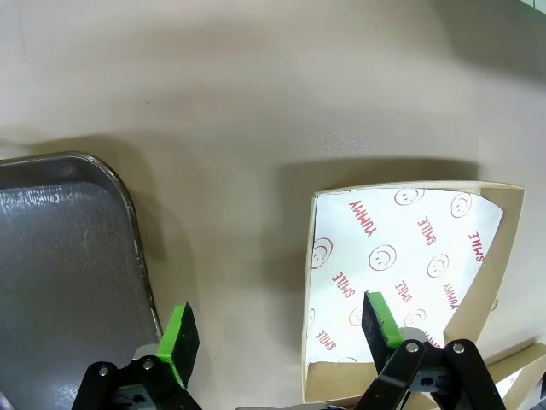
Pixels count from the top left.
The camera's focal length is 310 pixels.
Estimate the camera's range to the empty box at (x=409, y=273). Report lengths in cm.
18.1 cm.
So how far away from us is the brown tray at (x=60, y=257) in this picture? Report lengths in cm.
15.5 cm.
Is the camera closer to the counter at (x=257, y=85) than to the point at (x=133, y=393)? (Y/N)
N.
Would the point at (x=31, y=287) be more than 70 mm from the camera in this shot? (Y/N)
Y.
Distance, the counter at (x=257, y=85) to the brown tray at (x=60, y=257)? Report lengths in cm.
15.0 cm.
